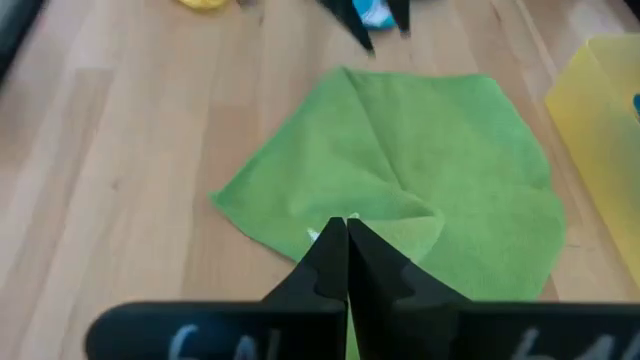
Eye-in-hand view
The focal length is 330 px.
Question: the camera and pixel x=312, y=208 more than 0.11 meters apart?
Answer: Yes.

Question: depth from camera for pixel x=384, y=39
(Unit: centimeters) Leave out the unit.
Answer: 36.0

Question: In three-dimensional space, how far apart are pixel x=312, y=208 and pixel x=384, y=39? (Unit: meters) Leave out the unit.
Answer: 0.215

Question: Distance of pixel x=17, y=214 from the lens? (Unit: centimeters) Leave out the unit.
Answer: 24.9

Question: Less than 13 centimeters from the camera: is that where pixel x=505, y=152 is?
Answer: No.

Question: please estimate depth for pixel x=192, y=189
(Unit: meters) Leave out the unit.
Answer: 0.267

